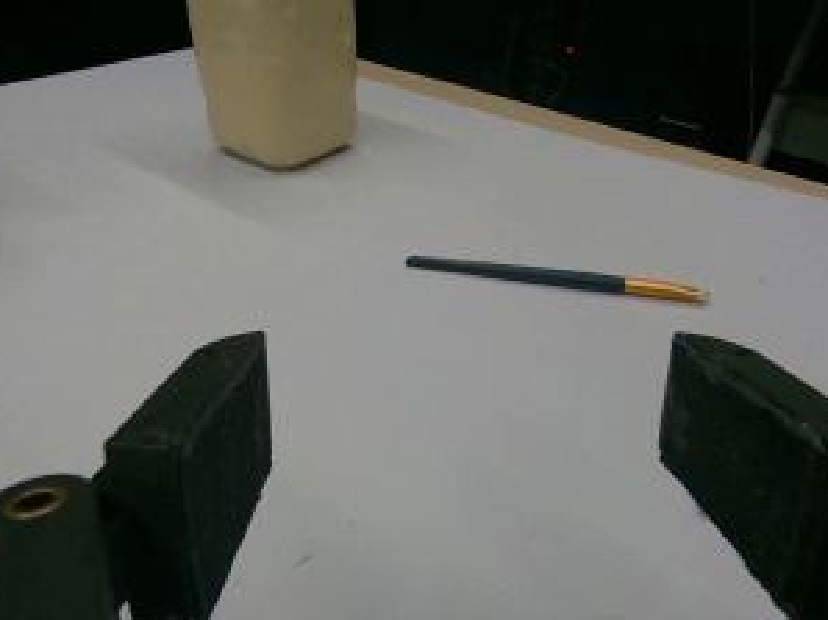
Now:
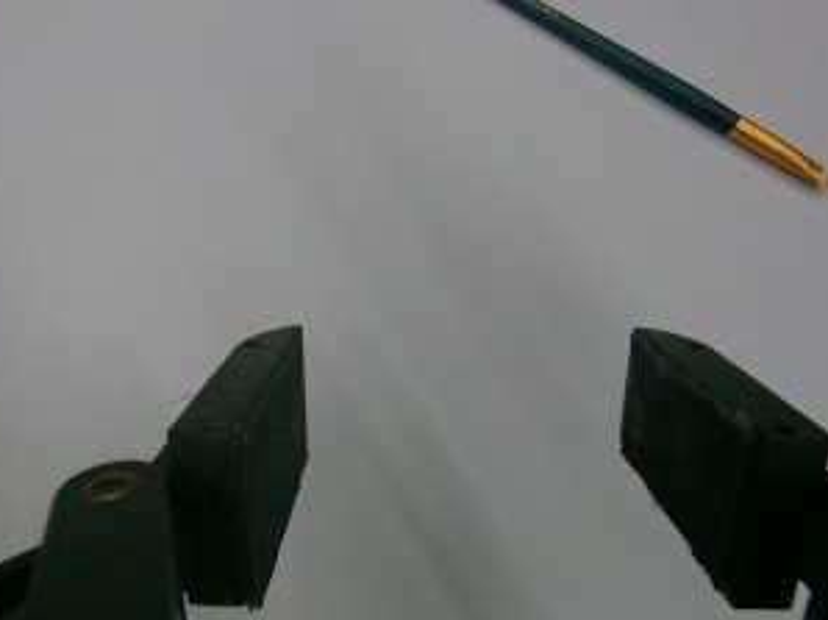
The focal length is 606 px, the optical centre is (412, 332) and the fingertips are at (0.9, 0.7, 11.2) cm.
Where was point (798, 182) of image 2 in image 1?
[686, 301]
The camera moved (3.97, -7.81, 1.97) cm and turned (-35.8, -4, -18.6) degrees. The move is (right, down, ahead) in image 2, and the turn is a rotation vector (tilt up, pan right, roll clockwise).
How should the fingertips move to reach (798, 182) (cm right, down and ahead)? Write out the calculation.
Match in image 1: (686, 301)
Lens distortion: small
Without the rotation = (686, 301) rotated by (35.8, 4, 18.6) degrees = (872, -17)
Parallax in y = -17 - 182 = -199 px
Pixels from centre = -17 - 332 = -349 px
Depth = (focal length * move down - pixels from centre * move ahead) / parallax = (606 * (-7.81) - (-349) * 1.97) / (-199) = (-4732.86 - (-687.53)) / (-199) = -4045.33 / (-199) = 20.3 cm
Right of the camera ≈ 13.1 cm
Down from the camera ≈ -5.1 cm
Offset = (right, down, depth) - fingertips = (13.1, -5.1, 20.3) - (0.9, 0.7, 11.2) = (12.2, -5.8, 9.1) cm
Between the fingers? no
